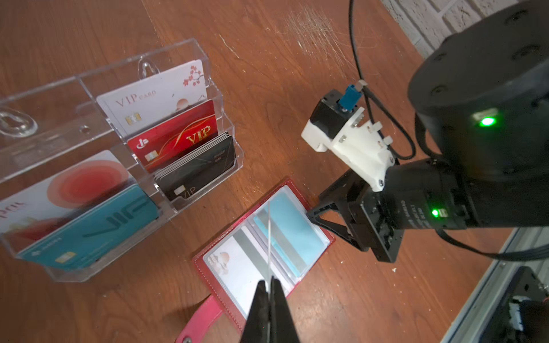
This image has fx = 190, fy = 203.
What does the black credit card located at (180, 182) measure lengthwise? 8.7 centimetres
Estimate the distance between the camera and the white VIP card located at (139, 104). 16.9 centimetres
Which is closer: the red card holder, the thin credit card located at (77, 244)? the thin credit card
